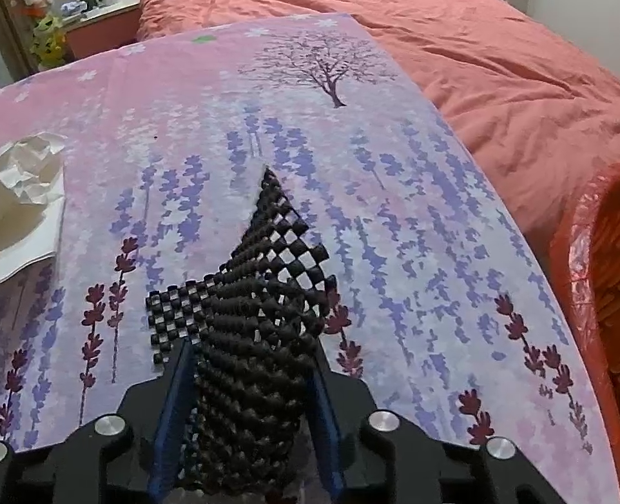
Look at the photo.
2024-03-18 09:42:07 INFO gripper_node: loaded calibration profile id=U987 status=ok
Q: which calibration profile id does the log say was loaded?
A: the log says profile U987 was loaded.
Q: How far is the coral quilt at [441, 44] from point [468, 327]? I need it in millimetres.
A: 980
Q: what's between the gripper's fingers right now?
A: a black woven mesh piece
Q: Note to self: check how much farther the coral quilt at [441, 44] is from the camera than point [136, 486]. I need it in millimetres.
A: 830
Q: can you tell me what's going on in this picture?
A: a gripper with black fingers is at a black woven mesh item on a pink and purple floral surface, with coral bedding behind it and a red-orange container at the right edge.
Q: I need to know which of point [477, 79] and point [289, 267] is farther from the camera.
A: point [477, 79]
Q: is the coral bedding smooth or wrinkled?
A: wrinkled
